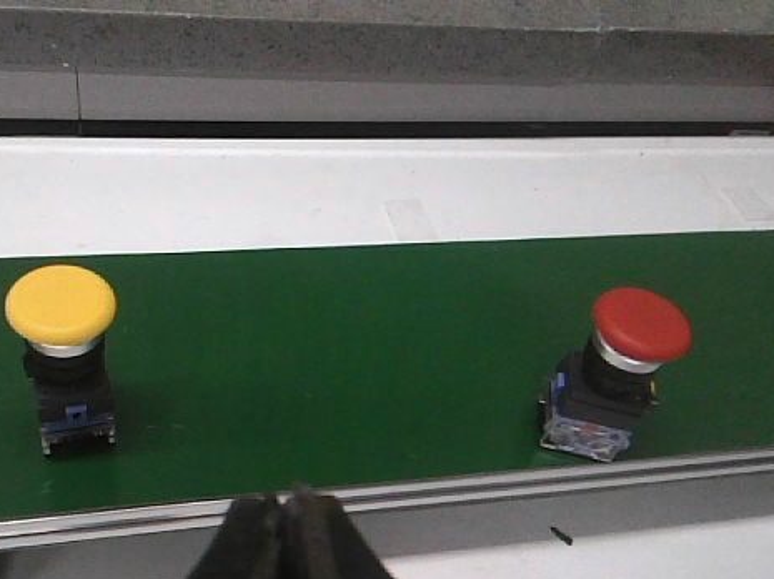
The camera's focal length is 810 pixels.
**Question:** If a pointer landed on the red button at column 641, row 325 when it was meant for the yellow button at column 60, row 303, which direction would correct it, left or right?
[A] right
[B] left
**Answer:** B

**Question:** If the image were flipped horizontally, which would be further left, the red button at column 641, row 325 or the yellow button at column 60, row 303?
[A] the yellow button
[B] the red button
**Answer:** B

